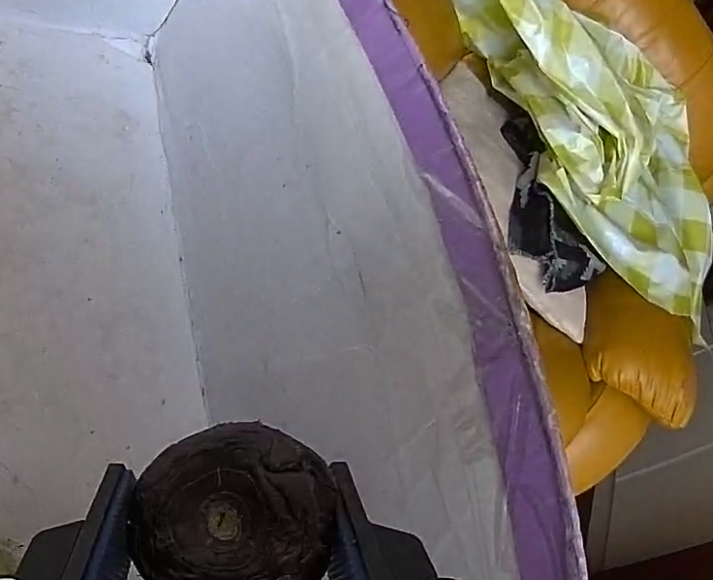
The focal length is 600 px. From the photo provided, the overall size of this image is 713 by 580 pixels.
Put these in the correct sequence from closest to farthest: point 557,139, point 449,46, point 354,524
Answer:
point 354,524 < point 557,139 < point 449,46

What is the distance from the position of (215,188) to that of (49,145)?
0.07 m

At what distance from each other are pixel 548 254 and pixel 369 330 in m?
0.75

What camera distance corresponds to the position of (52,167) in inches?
7.57

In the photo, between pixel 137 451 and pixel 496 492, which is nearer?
pixel 496 492

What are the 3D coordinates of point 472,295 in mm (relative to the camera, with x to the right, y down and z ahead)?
(26, 1, 133)

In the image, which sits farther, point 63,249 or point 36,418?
point 63,249

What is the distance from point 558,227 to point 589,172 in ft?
0.33

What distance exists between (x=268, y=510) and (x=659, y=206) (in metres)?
1.08

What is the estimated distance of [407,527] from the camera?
13.3 cm

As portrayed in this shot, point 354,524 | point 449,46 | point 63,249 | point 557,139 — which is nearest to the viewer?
point 354,524

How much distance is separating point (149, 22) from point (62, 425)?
0.18m

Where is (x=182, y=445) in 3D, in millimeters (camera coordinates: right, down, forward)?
(-33, 30, 107)

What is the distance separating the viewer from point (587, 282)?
93.1 centimetres

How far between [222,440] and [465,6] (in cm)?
104.7

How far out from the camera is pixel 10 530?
5.21 inches

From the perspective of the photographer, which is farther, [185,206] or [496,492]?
[185,206]

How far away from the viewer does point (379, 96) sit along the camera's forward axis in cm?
15.8

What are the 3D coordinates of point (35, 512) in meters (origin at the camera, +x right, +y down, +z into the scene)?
(-0.087, 0.062, 0.140)

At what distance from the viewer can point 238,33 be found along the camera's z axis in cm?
20.2

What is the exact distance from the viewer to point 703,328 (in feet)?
6.58

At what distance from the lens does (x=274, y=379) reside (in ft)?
0.57

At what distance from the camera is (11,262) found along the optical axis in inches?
6.58
